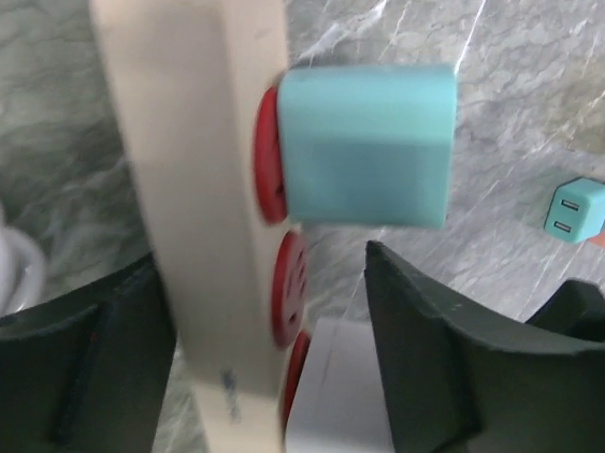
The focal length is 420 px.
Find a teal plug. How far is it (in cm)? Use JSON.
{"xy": [580, 205], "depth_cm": 29.7}
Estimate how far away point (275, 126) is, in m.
0.106
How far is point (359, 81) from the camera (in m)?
0.104
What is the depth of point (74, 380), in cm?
7.2
